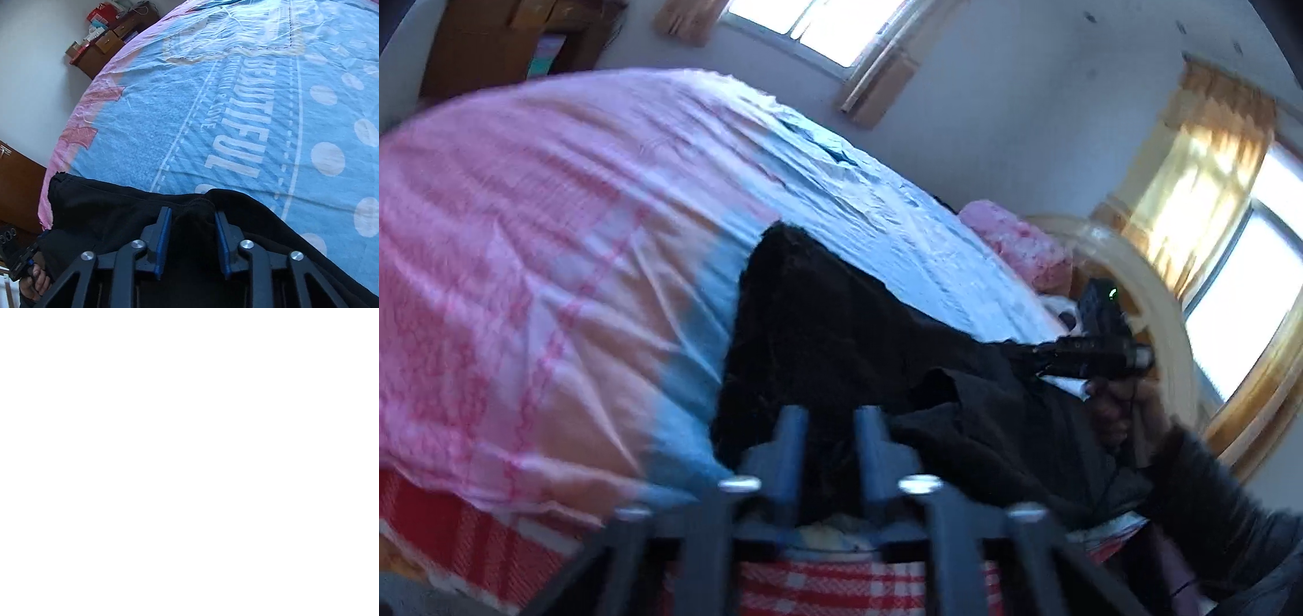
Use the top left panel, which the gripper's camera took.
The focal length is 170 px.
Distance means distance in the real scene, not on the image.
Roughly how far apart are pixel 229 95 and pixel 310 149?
0.105m

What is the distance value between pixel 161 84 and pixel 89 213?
22.9 centimetres

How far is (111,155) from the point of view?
0.239 m

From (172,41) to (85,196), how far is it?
38.6 cm

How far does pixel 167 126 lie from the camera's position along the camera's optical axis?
0.205 meters

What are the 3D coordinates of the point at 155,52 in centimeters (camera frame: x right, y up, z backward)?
(-8.3, 25.2, -35.8)

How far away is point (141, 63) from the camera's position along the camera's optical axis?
35.5 cm

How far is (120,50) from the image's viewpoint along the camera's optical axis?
493mm

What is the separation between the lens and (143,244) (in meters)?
0.077

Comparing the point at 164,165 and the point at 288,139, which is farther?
the point at 164,165

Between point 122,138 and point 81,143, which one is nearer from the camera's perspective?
point 122,138

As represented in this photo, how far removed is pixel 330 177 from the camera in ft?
0.304

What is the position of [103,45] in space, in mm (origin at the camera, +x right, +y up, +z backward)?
(-855, 1112, -1286)

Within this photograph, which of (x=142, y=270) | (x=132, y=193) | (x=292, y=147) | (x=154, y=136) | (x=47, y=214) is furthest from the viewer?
(x=47, y=214)

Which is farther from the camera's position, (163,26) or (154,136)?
(163,26)

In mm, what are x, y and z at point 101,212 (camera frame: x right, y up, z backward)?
(-109, -70, -181)

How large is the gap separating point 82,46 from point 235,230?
214.6 centimetres

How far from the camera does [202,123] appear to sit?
178 mm

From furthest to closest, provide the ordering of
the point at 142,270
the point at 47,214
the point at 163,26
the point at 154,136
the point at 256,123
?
the point at 163,26 > the point at 47,214 > the point at 154,136 > the point at 256,123 > the point at 142,270

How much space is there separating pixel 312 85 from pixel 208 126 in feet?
0.408

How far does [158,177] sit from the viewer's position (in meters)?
0.172

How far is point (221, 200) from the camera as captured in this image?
0.124 m

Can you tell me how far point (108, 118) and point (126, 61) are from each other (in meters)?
0.209
